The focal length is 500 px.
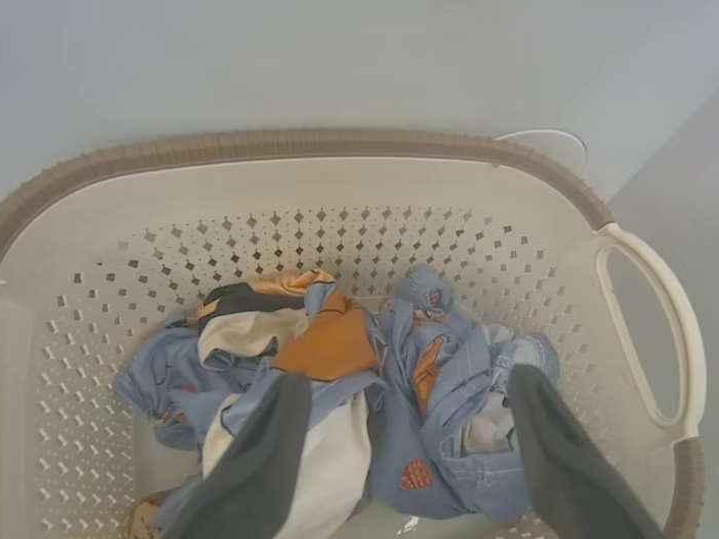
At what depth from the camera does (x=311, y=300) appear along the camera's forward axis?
0.957 feet

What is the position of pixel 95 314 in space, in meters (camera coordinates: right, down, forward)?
(-0.134, 0.024, 0.272)

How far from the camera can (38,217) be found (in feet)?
0.729

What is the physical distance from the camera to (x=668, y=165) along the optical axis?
0.476 m

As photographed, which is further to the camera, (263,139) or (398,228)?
(398,228)

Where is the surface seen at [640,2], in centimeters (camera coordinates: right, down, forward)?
(12.1, -11.6, 21.1)

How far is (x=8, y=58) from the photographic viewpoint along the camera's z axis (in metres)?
0.197

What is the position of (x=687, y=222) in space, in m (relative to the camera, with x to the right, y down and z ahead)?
(0.313, -0.047, 0.444)

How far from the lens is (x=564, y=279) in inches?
10.76

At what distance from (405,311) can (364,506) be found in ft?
0.395

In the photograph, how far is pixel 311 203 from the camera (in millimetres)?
279

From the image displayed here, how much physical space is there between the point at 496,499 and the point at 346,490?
0.090 m

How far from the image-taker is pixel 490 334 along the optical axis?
301 mm

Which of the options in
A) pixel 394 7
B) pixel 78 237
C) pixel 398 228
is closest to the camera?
pixel 394 7

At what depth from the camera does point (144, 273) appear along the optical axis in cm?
28.7

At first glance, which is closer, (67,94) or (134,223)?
(67,94)

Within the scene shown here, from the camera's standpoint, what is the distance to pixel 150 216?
258mm

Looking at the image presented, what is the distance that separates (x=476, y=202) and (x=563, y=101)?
0.227 feet

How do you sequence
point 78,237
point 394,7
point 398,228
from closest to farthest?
point 394,7 < point 78,237 < point 398,228

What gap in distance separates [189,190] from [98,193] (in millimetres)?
38

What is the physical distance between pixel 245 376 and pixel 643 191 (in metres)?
0.398

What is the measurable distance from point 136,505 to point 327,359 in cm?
13.5
